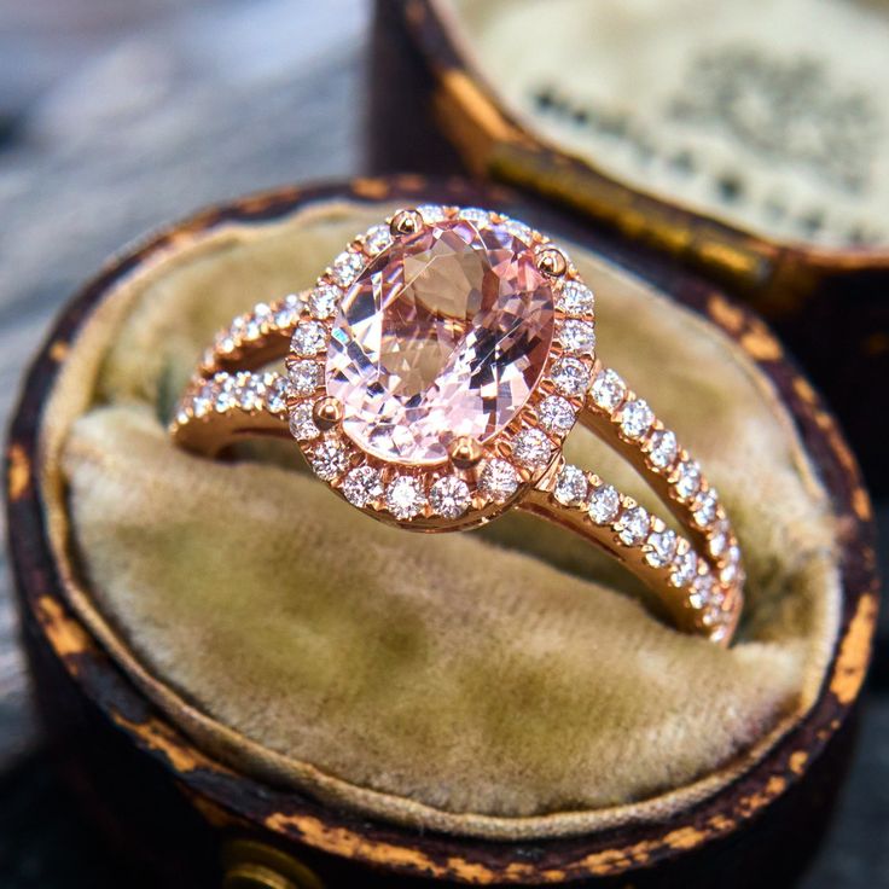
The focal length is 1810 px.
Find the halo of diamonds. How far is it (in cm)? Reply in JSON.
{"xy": [448, 477], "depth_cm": 5.8}
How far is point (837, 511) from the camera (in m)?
0.064
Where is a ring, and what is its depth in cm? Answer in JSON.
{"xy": [465, 404], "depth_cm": 5.9}
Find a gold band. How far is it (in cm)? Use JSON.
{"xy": [552, 498], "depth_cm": 6.0}
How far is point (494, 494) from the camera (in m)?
0.058
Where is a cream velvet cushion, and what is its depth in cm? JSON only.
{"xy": [430, 614], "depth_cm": 6.2}
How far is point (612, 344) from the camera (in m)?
0.069
